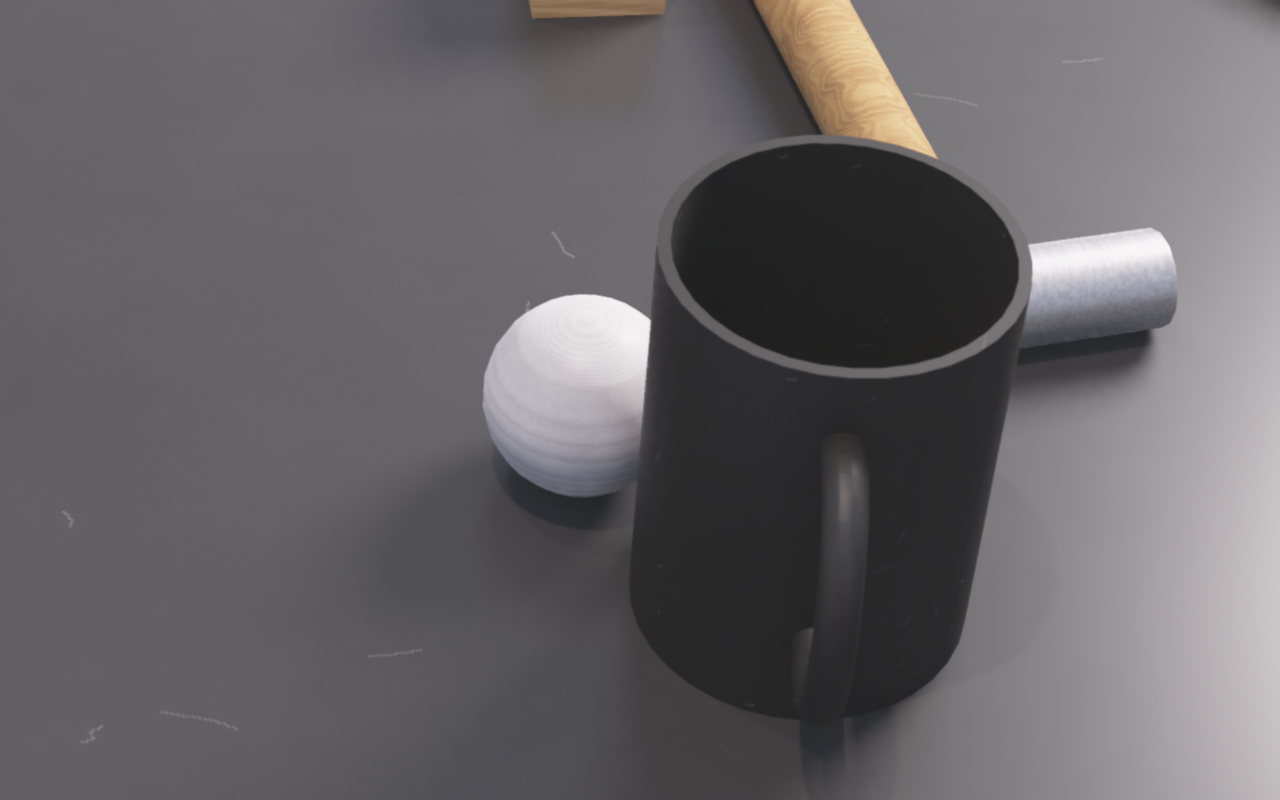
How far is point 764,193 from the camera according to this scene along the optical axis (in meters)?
0.659

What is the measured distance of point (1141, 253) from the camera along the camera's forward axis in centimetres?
76.0

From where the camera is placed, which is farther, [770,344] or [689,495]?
[770,344]

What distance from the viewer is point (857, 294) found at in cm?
68.2

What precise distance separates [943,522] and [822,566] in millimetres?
53

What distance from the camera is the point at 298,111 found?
826mm

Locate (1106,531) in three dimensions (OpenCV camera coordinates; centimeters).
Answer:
(11.7, 3.3, 72.0)

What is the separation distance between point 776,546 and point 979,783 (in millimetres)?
78

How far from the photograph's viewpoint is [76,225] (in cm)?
78.3

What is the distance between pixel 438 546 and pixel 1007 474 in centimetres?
14.7

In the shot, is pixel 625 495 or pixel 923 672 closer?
pixel 923 672

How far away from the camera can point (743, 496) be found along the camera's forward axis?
626 millimetres

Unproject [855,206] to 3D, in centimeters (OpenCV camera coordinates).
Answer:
(5.0, -4.5, 66.5)

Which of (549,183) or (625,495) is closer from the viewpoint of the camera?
(625,495)

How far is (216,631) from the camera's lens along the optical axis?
0.678m

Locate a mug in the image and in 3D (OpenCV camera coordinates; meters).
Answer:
[817, 434], at (0.037, 0.007, 0.607)

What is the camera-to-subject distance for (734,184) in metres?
0.651

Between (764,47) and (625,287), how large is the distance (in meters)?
0.121
